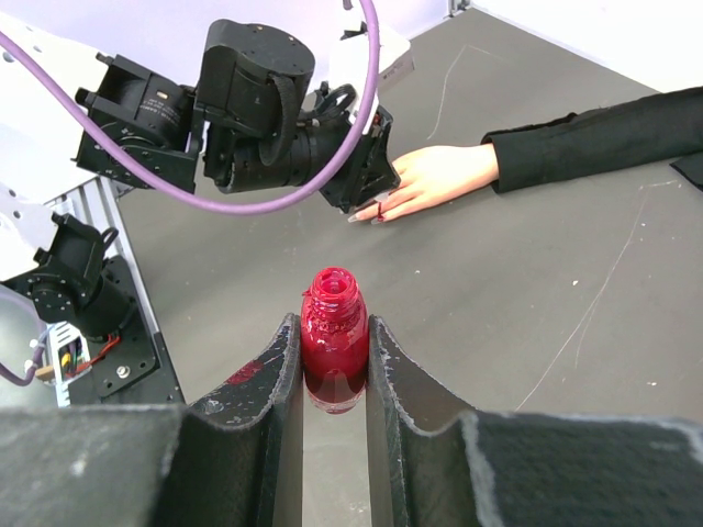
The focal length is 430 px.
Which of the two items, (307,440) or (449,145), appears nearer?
(307,440)

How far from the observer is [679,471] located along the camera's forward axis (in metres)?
0.036

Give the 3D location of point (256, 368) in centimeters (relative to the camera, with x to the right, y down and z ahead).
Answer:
(-2.3, 2.5, 10.5)

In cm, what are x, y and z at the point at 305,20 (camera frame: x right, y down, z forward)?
(-7.6, -41.6, 71.9)

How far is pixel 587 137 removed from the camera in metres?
0.486

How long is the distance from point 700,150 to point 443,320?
361mm

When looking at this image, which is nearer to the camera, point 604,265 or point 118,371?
point 604,265

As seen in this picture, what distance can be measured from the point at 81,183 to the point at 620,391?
80.4 cm

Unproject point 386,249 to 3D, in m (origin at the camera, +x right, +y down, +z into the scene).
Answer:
(0.041, -0.021, 0.510)

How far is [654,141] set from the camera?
48.3 centimetres

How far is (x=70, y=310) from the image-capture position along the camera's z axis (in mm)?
432

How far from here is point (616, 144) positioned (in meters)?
0.485

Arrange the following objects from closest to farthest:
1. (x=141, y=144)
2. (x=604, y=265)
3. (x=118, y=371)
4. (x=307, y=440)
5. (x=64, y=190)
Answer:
1. (x=141, y=144)
2. (x=307, y=440)
3. (x=604, y=265)
4. (x=118, y=371)
5. (x=64, y=190)

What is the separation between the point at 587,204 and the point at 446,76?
0.323 meters

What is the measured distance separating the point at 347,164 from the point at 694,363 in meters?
0.350

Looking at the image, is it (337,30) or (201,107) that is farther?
(337,30)

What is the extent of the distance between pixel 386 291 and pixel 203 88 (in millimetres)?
282

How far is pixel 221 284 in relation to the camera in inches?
20.93

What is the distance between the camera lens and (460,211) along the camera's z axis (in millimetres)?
519

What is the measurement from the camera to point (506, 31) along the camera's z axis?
0.717 m

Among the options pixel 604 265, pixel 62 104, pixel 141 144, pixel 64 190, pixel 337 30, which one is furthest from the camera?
pixel 337 30

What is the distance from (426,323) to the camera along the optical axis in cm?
44.6

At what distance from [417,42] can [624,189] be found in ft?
1.475
